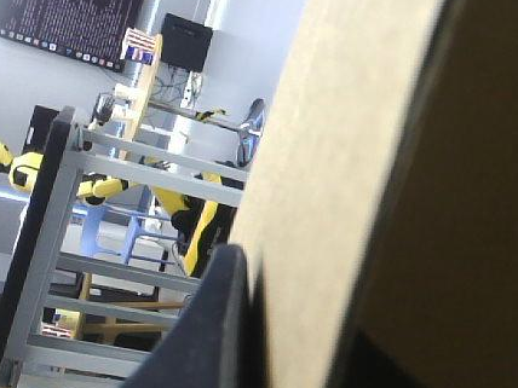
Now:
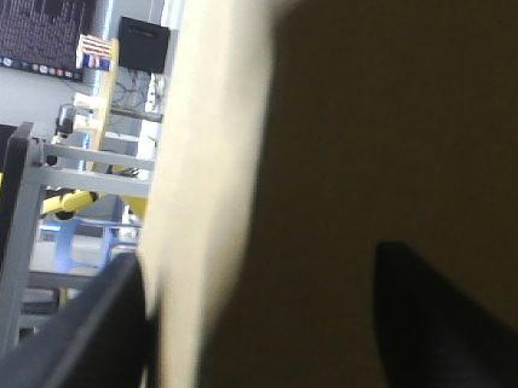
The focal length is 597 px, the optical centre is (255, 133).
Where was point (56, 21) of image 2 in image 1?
[104, 12]
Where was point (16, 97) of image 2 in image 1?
[57, 82]
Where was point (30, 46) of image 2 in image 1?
[76, 34]
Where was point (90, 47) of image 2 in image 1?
[135, 40]
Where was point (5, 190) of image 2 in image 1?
[44, 170]
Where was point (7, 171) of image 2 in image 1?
[47, 152]
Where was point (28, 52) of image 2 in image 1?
[73, 40]
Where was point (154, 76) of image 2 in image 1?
[192, 74]
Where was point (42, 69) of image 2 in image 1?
[85, 57]
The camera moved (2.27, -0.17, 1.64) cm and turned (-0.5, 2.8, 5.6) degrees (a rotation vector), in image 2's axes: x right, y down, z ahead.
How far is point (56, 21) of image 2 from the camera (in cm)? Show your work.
In image 1: (104, 12)
Lens distortion: small
Without the rotation = (104, 12) rotated by (0.5, -2.8, -5.6) degrees = (61, 22)
Disparity in x = 61 − 56 = 5 px, too small to triangulate
Estimated depth ≈ 567.4 cm
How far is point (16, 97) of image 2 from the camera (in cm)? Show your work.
In image 1: (57, 82)
Lens distortion: small
Without the rotation = (57, 82) rotated by (0.5, -2.8, -5.6) degrees = (20, 97)
Disparity in x = 20 − 16 = 4 px, too small to triangulate
Estimated depth ≈ 566.8 cm
